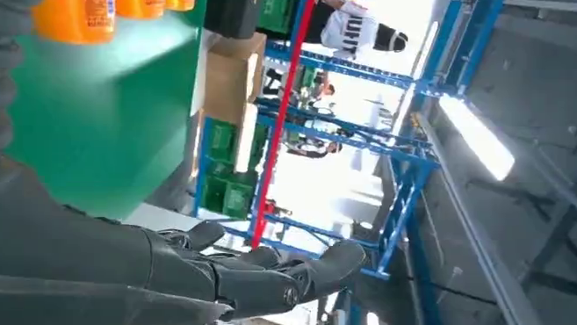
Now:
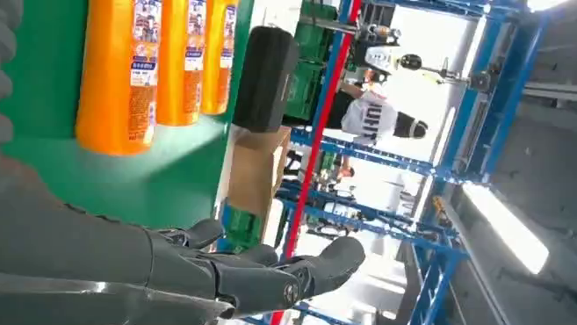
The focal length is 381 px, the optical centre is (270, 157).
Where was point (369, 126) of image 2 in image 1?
[349, 40]
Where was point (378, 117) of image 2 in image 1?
[358, 29]
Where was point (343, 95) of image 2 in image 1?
[323, 7]
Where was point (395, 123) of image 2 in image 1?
[375, 35]
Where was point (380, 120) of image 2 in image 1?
[361, 33]
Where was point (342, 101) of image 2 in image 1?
[323, 14]
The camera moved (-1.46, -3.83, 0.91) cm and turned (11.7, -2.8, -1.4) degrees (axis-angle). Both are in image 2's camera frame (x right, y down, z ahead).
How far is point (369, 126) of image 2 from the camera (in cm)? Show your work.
Match in image 1: (349, 40)
Lens distortion: small
With the camera's turn undone = (349, 40) rotated by (-11.7, 2.8, 1.4) degrees = (367, 122)
Parallax in y = 122 - 126 = -4 px, too small to triangulate
Estimated depth ~ 273.8 cm
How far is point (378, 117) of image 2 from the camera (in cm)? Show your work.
Match in image 1: (358, 29)
Lens distortion: small
With the camera's turn undone = (358, 29) rotated by (-11.7, 2.8, 1.4) degrees = (376, 112)
Parallax in y = 112 - 117 = -5 px, too small to triangulate
Estimated depth ~ 271.9 cm
